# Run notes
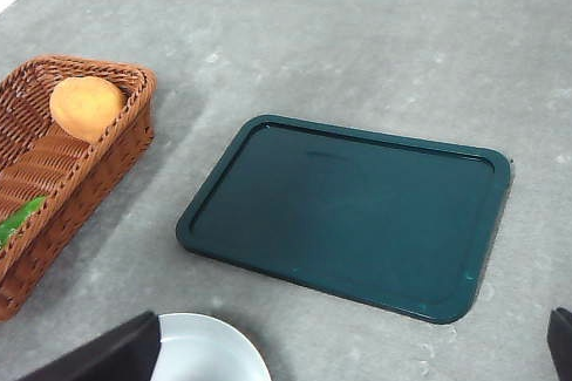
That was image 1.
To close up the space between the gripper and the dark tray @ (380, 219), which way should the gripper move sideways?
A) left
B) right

B)

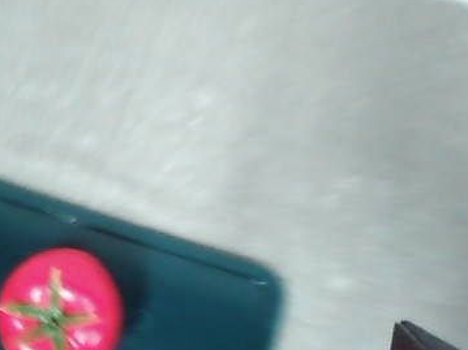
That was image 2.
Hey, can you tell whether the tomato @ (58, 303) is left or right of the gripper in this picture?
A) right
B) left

B)

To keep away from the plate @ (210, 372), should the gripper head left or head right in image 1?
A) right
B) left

A)

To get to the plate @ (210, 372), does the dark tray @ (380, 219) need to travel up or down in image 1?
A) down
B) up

A)

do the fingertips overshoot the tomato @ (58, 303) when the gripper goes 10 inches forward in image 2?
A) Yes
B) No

A)

